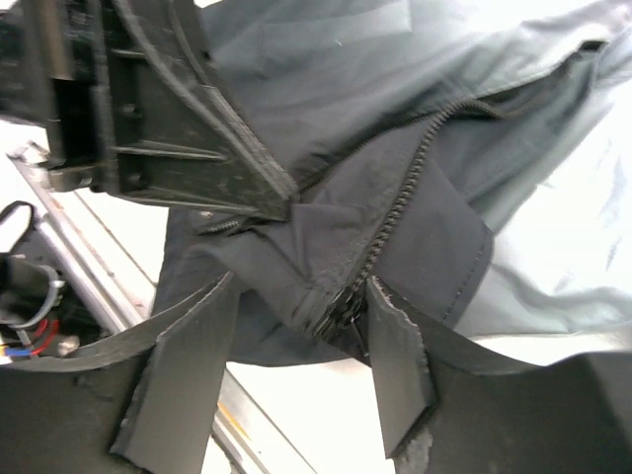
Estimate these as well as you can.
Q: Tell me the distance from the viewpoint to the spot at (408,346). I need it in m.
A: 0.085 m
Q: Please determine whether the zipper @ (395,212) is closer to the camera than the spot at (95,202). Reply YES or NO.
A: YES
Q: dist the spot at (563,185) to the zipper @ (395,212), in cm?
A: 15.8 cm
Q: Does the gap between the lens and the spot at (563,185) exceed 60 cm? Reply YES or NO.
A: NO
